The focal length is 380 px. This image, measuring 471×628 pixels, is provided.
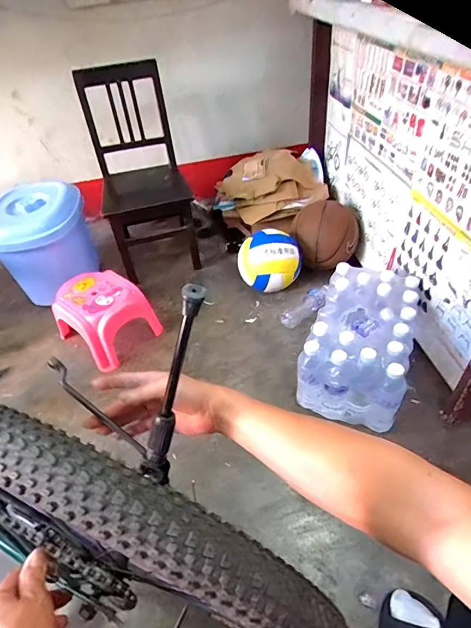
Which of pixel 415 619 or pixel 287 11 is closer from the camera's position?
pixel 415 619

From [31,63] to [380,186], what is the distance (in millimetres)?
1248

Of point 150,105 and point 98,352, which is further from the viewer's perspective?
point 150,105

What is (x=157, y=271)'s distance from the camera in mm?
1518

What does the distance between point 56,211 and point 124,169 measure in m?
0.365

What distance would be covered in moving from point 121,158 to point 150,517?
1508 mm

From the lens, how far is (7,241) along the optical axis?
1213 millimetres

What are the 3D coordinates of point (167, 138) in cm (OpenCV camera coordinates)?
(-24.2, -62.6, 136.5)

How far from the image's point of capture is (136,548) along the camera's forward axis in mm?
233

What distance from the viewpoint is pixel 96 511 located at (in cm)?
23.6

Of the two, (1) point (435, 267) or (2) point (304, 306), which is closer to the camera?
(1) point (435, 267)

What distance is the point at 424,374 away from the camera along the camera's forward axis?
1.035 m

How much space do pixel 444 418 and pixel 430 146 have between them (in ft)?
2.074

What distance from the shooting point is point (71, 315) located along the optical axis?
42.33 inches

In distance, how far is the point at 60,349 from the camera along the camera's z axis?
3.996 ft

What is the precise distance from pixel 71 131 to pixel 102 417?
1.384 meters

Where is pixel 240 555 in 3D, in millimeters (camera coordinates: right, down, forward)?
(3, 158, 250)

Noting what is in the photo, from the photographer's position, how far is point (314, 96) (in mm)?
1391

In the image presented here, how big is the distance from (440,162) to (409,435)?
638mm

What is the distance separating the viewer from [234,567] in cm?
24.4

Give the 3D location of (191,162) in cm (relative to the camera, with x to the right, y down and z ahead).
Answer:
(-19.9, -67.8, 171.5)

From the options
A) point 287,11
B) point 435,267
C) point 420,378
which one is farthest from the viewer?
point 287,11

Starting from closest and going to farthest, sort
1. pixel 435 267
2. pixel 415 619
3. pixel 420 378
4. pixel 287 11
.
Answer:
1. pixel 415 619
2. pixel 435 267
3. pixel 420 378
4. pixel 287 11
